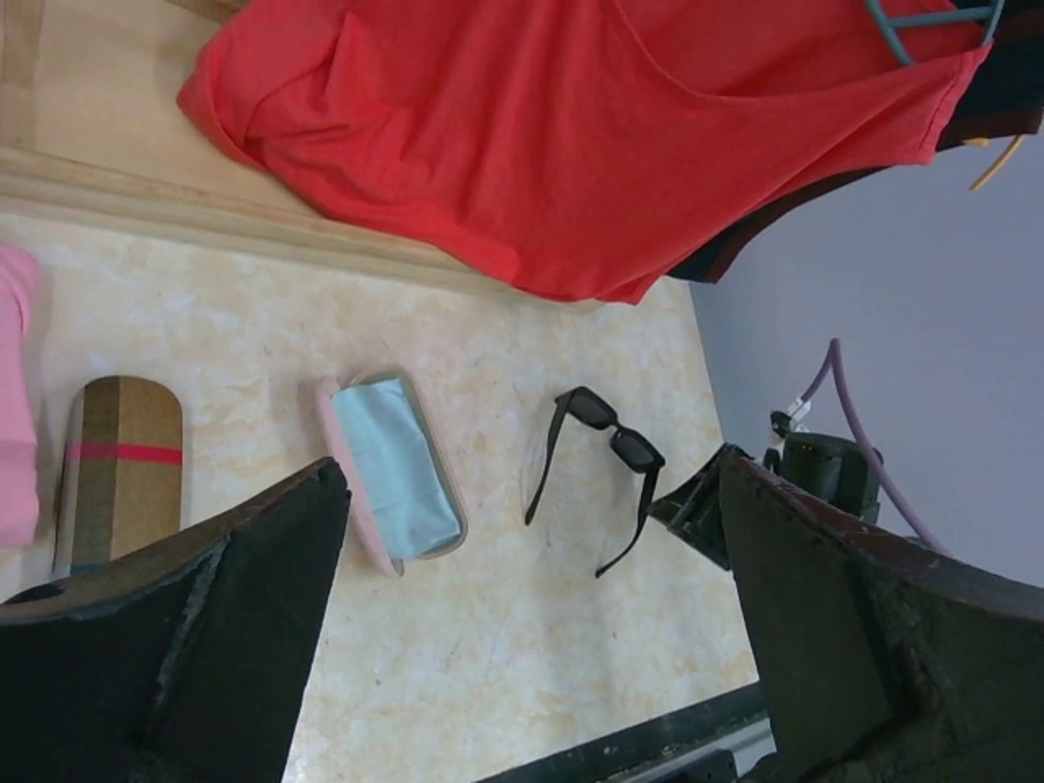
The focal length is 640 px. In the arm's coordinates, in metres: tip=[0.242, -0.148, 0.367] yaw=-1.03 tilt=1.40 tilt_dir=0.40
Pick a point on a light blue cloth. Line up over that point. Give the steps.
Light blue cloth: pixel (415, 514)
Where the gripper would land: (170, 624)
Error right in the picture ≈ 0.152 m
Error up in the picture ≈ 0.096 m
Picture right, in the arm's axes = (cos(yaw), sin(yaw)) = (cos(-1.03), sin(-1.03)) = (0.515, -0.857)
Picture up, in the arm's axes = (-sin(yaw), cos(yaw)) = (0.857, 0.515)
Move = error right × picture right + error up × picture up = 0.152 × (0.515, -0.857) + 0.096 × (0.857, 0.515) = (0.161, -0.081) m
Target = tip + move = (0.242, -0.148) + (0.161, -0.081) = (0.403, -0.229) m
Length of the move = √(0.161² + (-0.081)²) = 0.180 m
Lined up already (within 0.02 m)? 0.180 ≥ 0.02, so no
